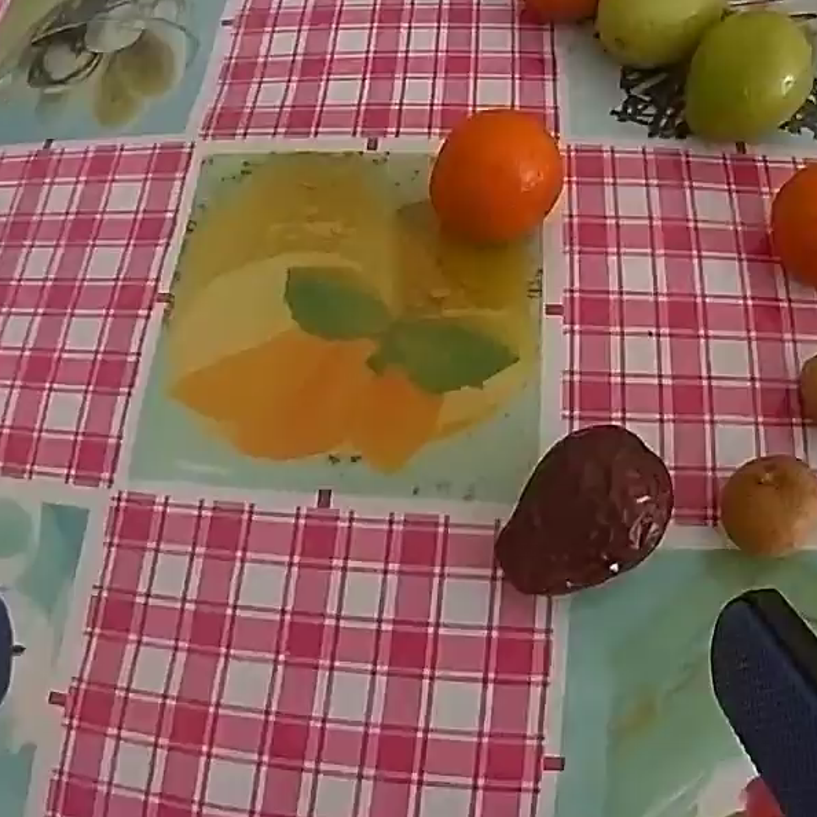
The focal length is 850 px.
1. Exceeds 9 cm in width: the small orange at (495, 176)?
Nope
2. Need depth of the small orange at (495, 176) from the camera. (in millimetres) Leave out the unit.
223
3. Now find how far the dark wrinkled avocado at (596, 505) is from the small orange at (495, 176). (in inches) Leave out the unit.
3.6
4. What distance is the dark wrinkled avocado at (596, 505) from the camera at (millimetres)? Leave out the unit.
183
